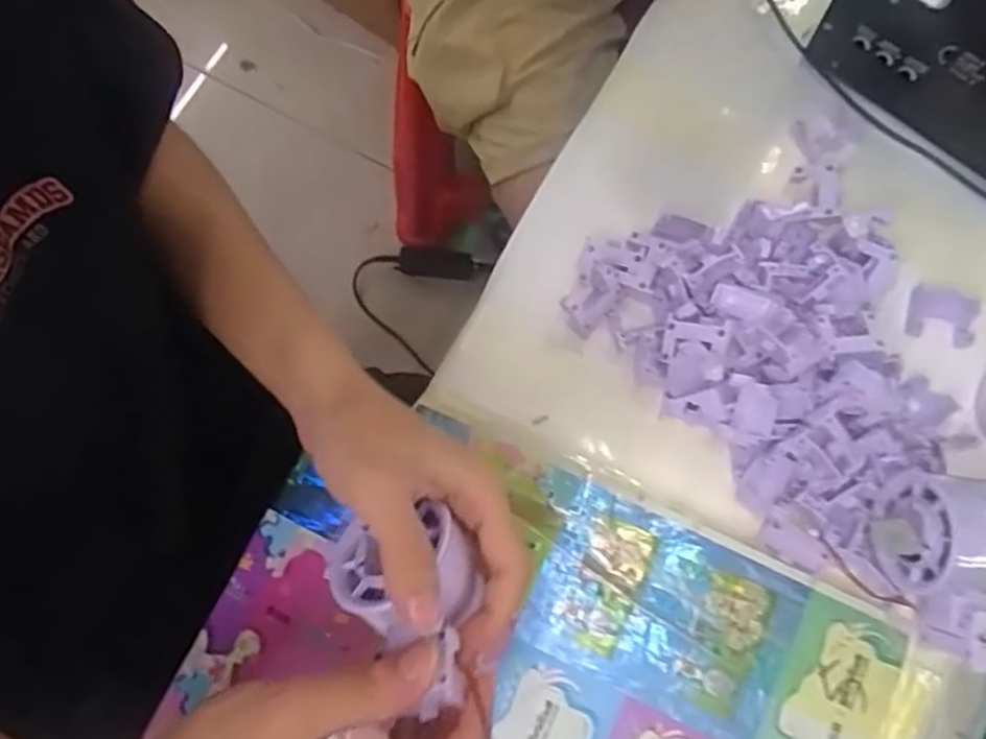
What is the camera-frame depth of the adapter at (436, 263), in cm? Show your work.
Edges: (397, 258), (475, 265)
True span across the line of sight ~ 12.6 cm
Apparent span = sqrt((475 - 397)**2 + (265 - 258)**2) = 78 px
Focal length ~ 730 px
Depth = focal length * true span / apparent span = 730 * 12.6 / 78 = 117.9 cm
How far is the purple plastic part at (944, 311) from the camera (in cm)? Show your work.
Edges: (909, 299), (977, 314)
True span across the line of sight ~ 4.0 cm
Apparent span = sqrt((977 - 909)**2 + (314 - 299)**2) = 70 px
Depth = focal length * true span / apparent span = 730 * 4.0 / 70 = 41.7 cm
